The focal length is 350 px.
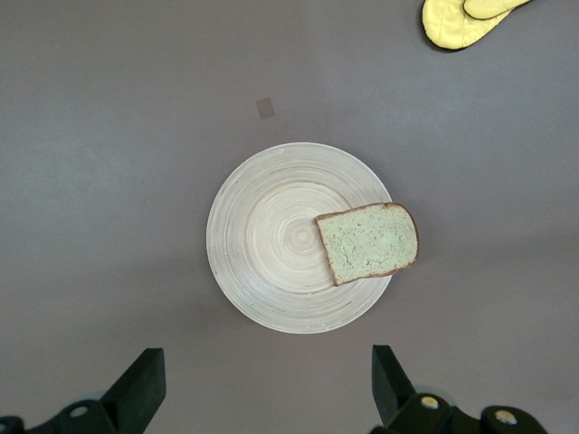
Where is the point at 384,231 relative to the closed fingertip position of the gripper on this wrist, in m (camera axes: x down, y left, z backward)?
(-0.046, -0.147, -0.354)

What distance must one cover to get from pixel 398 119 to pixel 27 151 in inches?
24.05

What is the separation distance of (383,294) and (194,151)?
0.39 metres

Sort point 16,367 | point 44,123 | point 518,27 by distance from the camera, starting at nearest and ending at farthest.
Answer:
point 518,27 < point 44,123 < point 16,367

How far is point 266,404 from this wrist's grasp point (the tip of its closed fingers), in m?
0.53

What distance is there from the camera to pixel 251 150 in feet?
1.87

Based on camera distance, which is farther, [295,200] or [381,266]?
[295,200]

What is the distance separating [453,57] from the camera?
53.5 cm

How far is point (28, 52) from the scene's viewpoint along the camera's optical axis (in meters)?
0.56

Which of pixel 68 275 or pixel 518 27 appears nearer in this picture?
pixel 518 27

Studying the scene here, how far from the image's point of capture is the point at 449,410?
0.327ft

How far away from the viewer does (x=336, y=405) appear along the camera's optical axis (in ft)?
2.03

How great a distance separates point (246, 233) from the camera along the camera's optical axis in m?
0.57

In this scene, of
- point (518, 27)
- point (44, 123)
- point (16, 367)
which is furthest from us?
point (16, 367)

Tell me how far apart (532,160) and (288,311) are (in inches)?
17.92

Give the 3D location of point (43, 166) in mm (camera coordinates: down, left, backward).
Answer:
(-91, 416, -581)

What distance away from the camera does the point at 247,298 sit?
56.8 centimetres

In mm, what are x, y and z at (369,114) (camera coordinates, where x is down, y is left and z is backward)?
(-169, -122, -553)

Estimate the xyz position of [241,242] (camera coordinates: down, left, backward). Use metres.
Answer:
(0.035, 0.083, -0.569)

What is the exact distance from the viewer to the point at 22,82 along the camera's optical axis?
0.56 metres

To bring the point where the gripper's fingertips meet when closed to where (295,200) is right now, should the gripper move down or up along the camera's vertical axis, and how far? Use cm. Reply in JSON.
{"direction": "up", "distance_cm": 9.6}

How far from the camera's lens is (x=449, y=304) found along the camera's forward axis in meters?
0.59

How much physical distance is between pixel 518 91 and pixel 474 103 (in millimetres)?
68

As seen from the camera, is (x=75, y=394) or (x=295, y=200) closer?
(x=295, y=200)

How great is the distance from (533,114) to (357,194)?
0.982ft

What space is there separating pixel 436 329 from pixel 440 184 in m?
0.24

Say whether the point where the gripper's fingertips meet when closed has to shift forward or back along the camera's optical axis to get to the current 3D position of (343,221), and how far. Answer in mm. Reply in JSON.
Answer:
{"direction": "forward", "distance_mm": 373}
